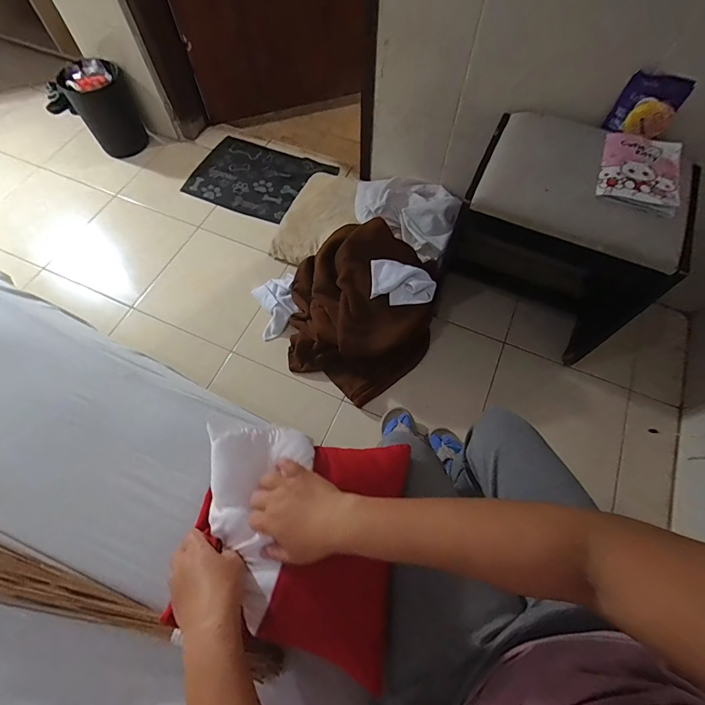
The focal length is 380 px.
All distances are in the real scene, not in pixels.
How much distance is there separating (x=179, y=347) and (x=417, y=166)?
3.168ft

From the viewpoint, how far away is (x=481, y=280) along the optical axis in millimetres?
1277

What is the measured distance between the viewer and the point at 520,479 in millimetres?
556

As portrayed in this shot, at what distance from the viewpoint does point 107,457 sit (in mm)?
535

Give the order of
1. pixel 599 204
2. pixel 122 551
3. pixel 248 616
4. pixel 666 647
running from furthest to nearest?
pixel 599 204, pixel 122 551, pixel 248 616, pixel 666 647

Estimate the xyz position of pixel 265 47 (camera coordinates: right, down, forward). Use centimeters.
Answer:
(-36.8, -129.2, 161.2)

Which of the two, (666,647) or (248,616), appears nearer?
(666,647)

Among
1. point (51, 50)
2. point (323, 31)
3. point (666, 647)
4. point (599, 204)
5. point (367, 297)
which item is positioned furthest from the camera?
point (51, 50)

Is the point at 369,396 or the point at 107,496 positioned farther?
the point at 369,396

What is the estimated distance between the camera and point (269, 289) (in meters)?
1.28

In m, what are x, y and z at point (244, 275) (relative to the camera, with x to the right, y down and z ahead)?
(-0.379, -0.271, 1.332)

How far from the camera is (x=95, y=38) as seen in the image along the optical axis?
1358mm

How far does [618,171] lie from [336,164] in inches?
42.10

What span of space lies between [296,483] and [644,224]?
0.86 metres

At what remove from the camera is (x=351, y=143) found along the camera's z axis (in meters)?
1.65

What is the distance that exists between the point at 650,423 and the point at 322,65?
1794mm

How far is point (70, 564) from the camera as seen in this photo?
0.47 metres

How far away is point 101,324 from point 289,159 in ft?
3.08

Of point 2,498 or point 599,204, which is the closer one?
point 2,498

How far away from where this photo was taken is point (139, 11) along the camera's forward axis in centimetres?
123.4

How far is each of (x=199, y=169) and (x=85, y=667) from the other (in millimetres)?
1601

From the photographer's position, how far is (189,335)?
4.086 feet

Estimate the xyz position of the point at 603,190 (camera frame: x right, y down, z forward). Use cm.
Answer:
(50.2, -32.4, 76.2)
